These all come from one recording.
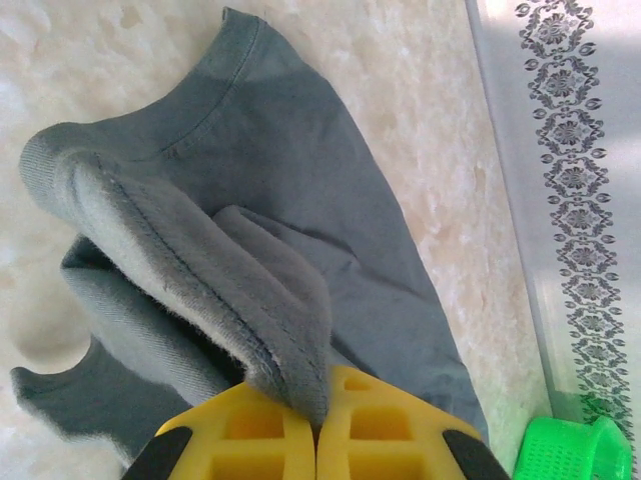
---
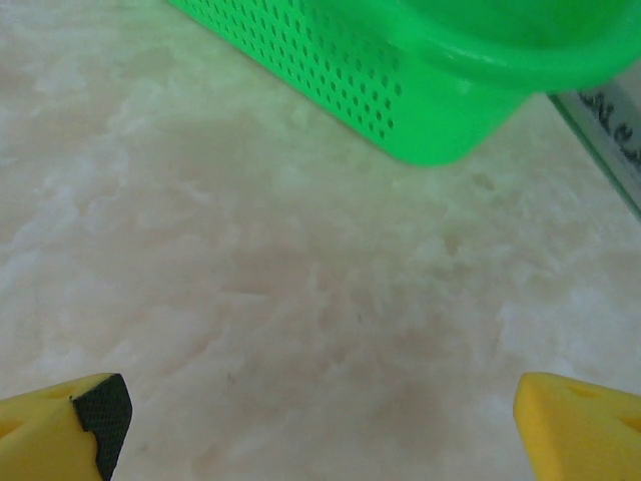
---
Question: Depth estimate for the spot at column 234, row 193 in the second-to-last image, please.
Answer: The spot at column 234, row 193 in the second-to-last image sits 26.5 cm from the camera.

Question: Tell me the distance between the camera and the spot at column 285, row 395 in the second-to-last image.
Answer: Along the camera's viewing axis, the spot at column 285, row 395 in the second-to-last image is 7.3 cm out.

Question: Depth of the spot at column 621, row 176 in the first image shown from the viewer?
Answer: The range from the camera to the spot at column 621, row 176 in the first image shown is 45.6 cm.

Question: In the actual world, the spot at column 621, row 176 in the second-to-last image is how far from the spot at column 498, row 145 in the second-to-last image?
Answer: As the crow flies, the spot at column 621, row 176 in the second-to-last image to the spot at column 498, row 145 in the second-to-last image is 13.9 cm.

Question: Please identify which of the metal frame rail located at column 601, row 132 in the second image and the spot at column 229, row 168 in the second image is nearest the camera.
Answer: Comparing the metal frame rail located at column 601, row 132 in the second image and the spot at column 229, row 168 in the second image, the smaller distance from the camera belongs to the spot at column 229, row 168 in the second image.

